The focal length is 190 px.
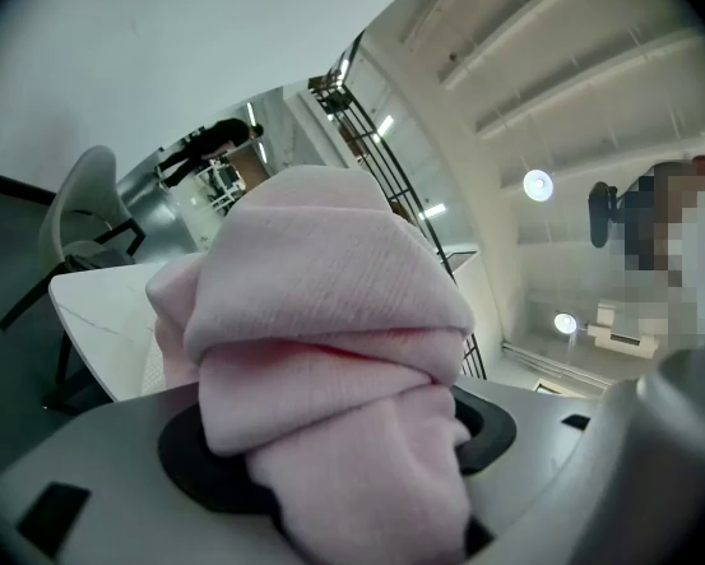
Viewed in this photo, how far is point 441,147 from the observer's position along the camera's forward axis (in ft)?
11.84

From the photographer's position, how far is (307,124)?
2.64m

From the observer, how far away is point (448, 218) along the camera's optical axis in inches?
219.96

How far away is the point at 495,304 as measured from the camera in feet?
14.84

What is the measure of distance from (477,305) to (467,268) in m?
0.97

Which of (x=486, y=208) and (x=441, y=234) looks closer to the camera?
(x=486, y=208)

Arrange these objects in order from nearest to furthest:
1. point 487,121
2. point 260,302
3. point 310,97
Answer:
point 260,302
point 310,97
point 487,121

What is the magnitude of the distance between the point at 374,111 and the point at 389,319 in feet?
26.44

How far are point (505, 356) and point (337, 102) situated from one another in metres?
7.72

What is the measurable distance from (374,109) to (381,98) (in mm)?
535

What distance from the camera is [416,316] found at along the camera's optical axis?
8.0 centimetres

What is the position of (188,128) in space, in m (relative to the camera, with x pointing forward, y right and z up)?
(2.555, -3.493, 3.272)

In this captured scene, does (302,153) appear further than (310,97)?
Yes

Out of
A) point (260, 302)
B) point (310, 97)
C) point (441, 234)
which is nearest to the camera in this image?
point (260, 302)

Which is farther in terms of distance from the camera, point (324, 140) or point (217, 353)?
point (324, 140)

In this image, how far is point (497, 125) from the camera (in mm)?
3052

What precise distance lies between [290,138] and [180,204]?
9.241ft

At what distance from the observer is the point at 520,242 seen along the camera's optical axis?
13.756 feet

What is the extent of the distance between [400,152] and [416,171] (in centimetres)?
92.3

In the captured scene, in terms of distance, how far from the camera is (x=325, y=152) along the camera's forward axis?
108.82 inches

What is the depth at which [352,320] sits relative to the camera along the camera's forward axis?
0.07m

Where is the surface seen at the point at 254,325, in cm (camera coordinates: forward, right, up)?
(6.8, -3.8, -1.7)

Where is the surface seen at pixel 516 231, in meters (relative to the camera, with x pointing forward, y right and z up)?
(4.224, 4.473, 1.329)
